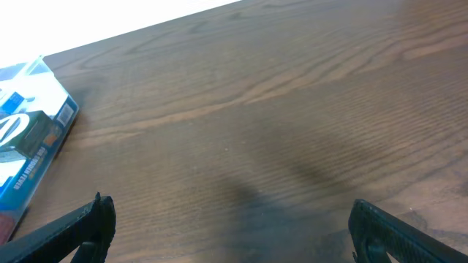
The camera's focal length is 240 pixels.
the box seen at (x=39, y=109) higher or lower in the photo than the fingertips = higher
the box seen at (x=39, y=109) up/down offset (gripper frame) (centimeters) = down: 3.7
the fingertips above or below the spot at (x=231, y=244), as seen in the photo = above
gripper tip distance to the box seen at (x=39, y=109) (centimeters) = 35.5
